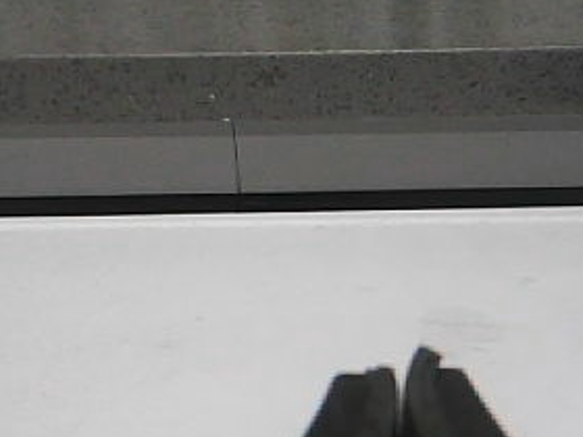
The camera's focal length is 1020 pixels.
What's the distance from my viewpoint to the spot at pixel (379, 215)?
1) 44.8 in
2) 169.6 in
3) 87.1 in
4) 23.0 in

4

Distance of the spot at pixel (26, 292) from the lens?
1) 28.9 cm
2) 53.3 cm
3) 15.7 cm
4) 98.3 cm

2

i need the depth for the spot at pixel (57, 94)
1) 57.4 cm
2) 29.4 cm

1

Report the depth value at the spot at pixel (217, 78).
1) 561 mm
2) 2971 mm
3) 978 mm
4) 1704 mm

1

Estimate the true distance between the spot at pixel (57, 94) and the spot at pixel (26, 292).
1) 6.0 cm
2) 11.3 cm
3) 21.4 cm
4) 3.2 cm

2

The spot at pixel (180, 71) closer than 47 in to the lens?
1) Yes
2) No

1

